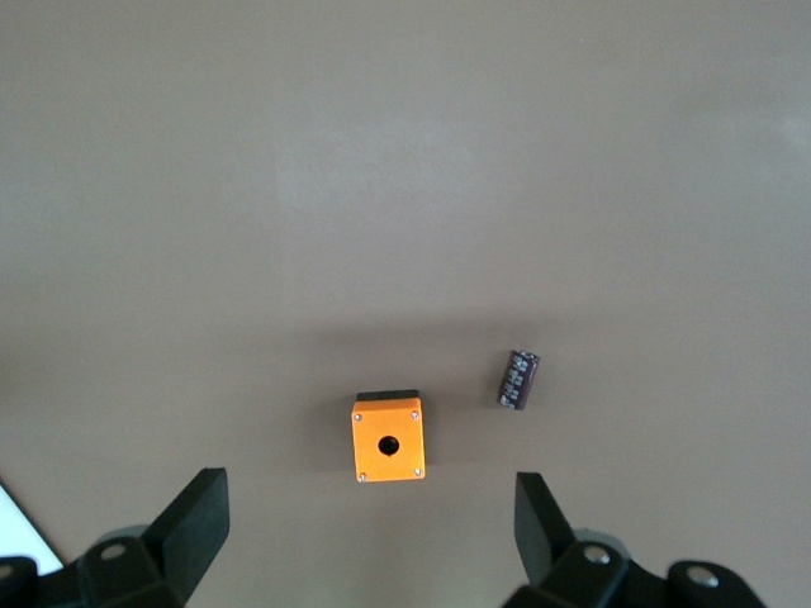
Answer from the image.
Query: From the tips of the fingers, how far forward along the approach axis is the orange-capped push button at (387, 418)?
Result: 332 mm
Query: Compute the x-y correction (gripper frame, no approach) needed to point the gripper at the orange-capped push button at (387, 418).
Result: left by 8 mm, then down by 95 mm
